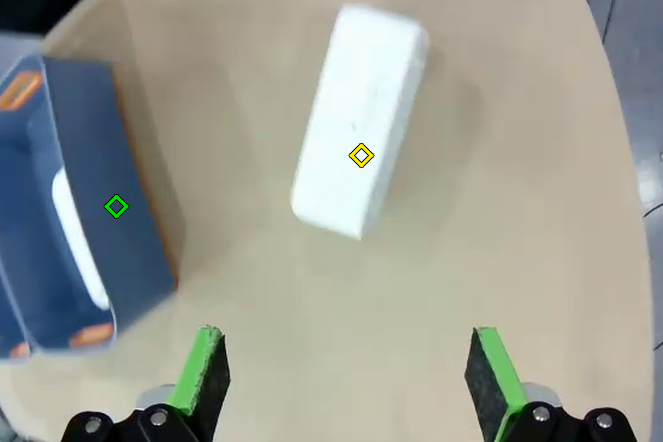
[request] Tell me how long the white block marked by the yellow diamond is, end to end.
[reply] 13.5 cm.
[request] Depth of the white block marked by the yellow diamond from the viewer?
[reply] 24.9 cm.
